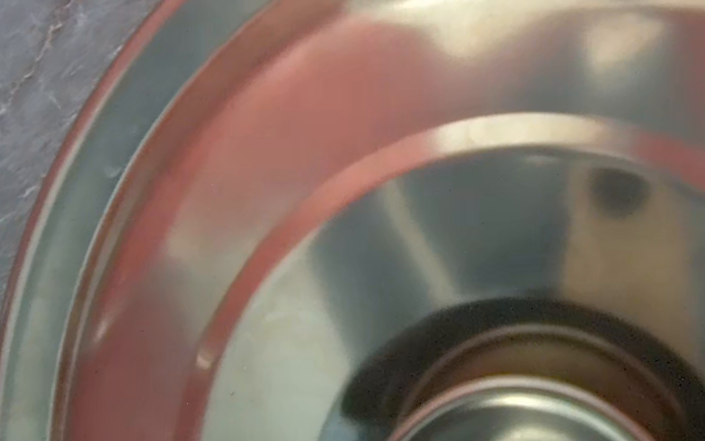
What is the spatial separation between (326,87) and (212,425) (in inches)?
2.95

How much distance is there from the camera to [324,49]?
13.7 centimetres

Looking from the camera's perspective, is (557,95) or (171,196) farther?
(171,196)

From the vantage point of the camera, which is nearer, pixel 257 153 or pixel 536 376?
pixel 536 376

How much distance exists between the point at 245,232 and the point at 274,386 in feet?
0.106

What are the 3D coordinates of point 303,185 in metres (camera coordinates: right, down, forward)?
(-0.010, -0.008, 0.141)

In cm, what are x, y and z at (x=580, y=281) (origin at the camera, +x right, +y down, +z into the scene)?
(4.5, 1.1, 11.5)

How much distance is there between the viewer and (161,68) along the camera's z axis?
157 mm

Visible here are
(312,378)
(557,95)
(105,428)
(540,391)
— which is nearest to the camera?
(540,391)

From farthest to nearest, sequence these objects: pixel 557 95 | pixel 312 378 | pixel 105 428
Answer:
pixel 105 428
pixel 312 378
pixel 557 95

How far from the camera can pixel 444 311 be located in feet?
0.419

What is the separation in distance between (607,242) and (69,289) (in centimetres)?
12.8

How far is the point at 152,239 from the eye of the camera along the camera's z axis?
158 millimetres

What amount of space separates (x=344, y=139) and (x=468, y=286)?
40 millimetres

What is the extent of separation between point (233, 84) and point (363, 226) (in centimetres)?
4.3

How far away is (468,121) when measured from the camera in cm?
12.4

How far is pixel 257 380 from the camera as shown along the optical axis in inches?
5.80

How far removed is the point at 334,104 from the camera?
13.6 centimetres

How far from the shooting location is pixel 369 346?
135 millimetres

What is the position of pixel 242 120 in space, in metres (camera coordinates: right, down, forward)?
(-0.023, -0.022, 0.146)

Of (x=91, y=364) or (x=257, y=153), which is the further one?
(x=91, y=364)

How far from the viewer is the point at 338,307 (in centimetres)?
13.9
